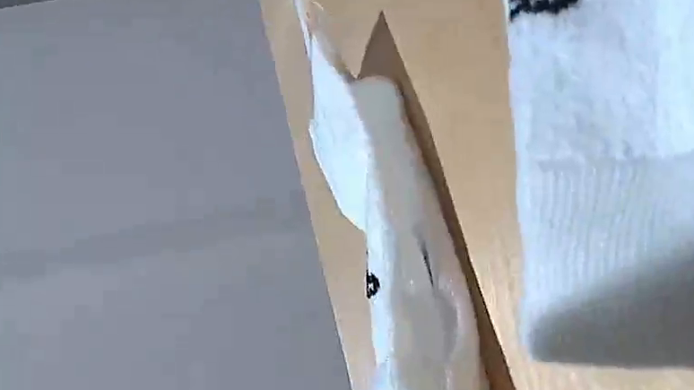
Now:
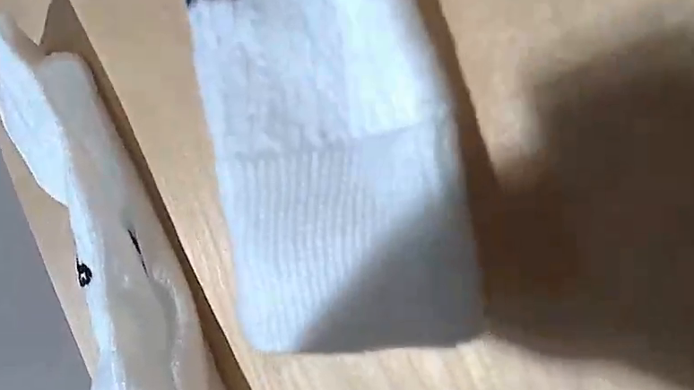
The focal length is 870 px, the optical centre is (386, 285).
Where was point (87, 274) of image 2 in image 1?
[374, 284]
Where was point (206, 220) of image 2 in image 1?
[499, 240]
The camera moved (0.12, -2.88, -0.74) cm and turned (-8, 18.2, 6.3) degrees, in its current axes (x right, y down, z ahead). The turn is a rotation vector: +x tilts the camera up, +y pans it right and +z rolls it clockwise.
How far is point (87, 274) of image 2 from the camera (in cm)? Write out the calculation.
Same point in image 1: (374, 284)
Lens distortion: small
Corrected for the turn = (374, 284) rotated by (8, -18.2, -6.3) degrees = (78, 175)
Shift in y = 175 - 274 = -99 px
Pixels from centre = 175 - 285 = -110 px
Depth = (focal length * move down - pixels from centre * move ahead) / shift = (870 * (-2.88) - (-110) * (-0.74)) / (-99) = (-2505.6 - 81.4) / (-99) = -2587 / (-99) = 26.1 cm
